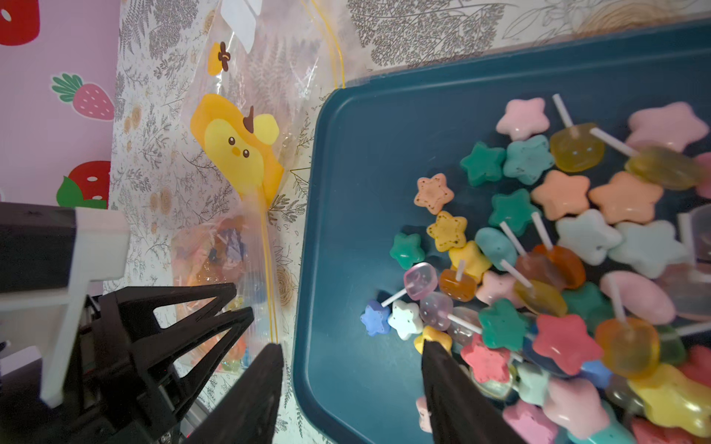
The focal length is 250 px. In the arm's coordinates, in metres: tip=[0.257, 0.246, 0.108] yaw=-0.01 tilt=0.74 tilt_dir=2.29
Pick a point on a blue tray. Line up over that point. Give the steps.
Blue tray: pixel (398, 127)
Where the gripper would land: (416, 307)
Offset right in the image ~ -0.015 m
Offset up in the image ~ 0.119 m
Image right, in the arm's axes = (cos(yaw), sin(yaw)) = (cos(-0.01), sin(-0.01)) = (1.000, -0.010)
Image up, in the arm's axes = (-sin(yaw), cos(yaw)) = (0.010, 1.000)
Move = offset right * image right + offset up * image up = -0.015 * (1.000, -0.010) + 0.119 * (0.010, 1.000) = (-0.014, 0.119) m
New position = tip + move = (0.257, 0.246) + (-0.014, 0.119) = (0.243, 0.365) m
Length of the move = sqrt((-0.014)**2 + 0.119**2) = 0.120 m
Lined up before the move (within 0.02 m)? 0.120 >= 0.02, so no
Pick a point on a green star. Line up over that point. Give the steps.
Green star: pixel (482, 162)
Where the gripper would land: (416, 307)
Offset right in the image ~ 0.040 m
Offset up in the image ~ 0.083 m
Image right, in the arm's axes = (cos(yaw), sin(yaw)) = (cos(-0.01), sin(-0.01)) = (1.000, -0.010)
Image up, in the arm's axes = (-sin(yaw), cos(yaw)) = (0.010, 1.000)
Move = offset right * image right + offset up * image up = 0.040 * (1.000, -0.010) + 0.083 * (0.010, 1.000) = (0.041, 0.083) m
New position = tip + move = (0.257, 0.246) + (0.041, 0.083) = (0.298, 0.329) m
Length of the move = sqrt(0.041**2 + 0.083**2) = 0.093 m
Lined up before the move (within 0.02 m)? 0.093 >= 0.02, so no
